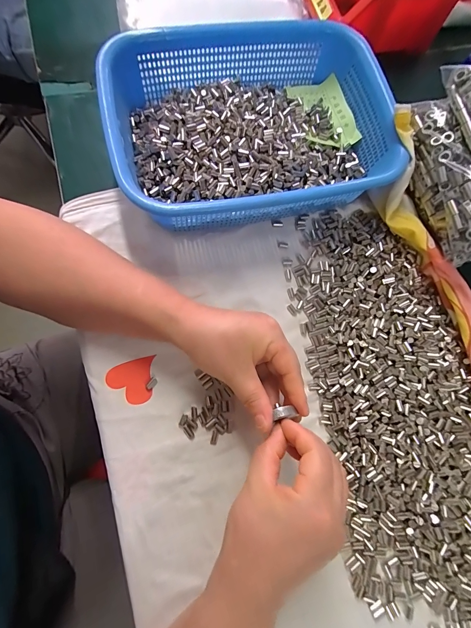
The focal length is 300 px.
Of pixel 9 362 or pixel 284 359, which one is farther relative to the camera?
pixel 9 362

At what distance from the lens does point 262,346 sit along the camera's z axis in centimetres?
23.5

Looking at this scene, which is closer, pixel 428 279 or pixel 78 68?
pixel 428 279

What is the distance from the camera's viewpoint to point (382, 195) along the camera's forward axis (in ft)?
1.063

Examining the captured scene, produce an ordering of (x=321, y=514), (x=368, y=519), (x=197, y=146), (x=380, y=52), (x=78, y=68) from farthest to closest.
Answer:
(x=380, y=52) → (x=78, y=68) → (x=197, y=146) → (x=368, y=519) → (x=321, y=514)

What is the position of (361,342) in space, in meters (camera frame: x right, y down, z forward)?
(0.128, 0.029, 0.306)

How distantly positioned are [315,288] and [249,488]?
8.11 inches

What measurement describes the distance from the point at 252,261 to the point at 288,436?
0.598 feet

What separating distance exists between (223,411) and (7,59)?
2.953 feet

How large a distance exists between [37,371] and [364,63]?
1.786 ft

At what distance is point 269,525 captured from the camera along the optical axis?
185 millimetres

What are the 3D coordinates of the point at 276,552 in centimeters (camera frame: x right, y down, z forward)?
(2.5, 14.2, 17.8)

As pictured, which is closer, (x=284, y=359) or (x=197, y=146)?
(x=284, y=359)

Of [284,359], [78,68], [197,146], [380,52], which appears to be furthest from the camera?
[380,52]

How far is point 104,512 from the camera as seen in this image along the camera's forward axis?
40.9 cm

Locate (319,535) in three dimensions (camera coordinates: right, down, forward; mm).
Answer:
(50, 132, 179)

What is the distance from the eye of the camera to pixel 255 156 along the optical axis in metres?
0.314

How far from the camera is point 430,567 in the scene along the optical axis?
0.270 metres

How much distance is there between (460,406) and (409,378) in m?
0.058

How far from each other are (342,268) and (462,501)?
0.245 m

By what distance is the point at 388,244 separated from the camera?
1.096ft

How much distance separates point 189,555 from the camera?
0.842 feet

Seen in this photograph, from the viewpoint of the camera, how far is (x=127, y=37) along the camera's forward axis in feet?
0.969
